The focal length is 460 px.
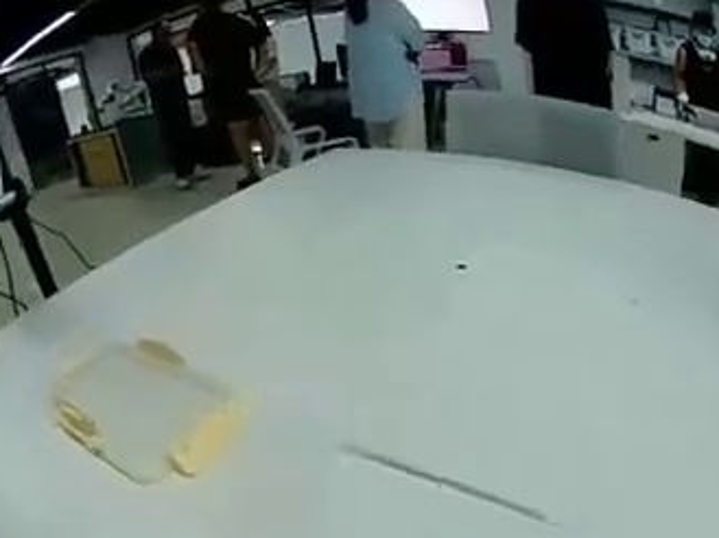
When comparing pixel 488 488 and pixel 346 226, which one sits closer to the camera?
pixel 488 488

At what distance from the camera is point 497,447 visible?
0.953 feet

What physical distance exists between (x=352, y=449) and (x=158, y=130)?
450.9 cm

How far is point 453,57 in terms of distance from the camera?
2615 millimetres

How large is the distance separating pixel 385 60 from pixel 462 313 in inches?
73.59

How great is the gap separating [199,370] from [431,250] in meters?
0.325

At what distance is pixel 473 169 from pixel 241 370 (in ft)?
2.411

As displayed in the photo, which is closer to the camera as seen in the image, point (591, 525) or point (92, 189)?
point (591, 525)

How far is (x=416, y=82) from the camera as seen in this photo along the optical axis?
2.113 metres

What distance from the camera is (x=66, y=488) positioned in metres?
0.253

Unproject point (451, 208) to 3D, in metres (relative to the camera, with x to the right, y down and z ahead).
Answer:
(0.148, -0.097, 0.722)

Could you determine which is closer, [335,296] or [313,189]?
[335,296]

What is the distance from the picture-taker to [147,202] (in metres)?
3.589

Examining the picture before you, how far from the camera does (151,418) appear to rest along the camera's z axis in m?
0.322

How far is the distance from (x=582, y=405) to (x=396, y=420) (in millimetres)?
151

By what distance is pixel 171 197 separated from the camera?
3594mm

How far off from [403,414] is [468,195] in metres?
0.535

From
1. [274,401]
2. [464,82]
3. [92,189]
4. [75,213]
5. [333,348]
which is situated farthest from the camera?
[92,189]

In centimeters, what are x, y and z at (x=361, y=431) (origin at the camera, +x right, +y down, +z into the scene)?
(0.4, 11.3, 31.0)

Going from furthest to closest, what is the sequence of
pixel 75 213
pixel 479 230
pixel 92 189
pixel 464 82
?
pixel 92 189, pixel 75 213, pixel 464 82, pixel 479 230

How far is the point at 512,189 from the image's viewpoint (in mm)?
817

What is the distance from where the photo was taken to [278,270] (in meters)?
0.551

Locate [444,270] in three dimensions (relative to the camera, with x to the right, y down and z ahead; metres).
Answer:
(0.098, -0.001, 0.526)
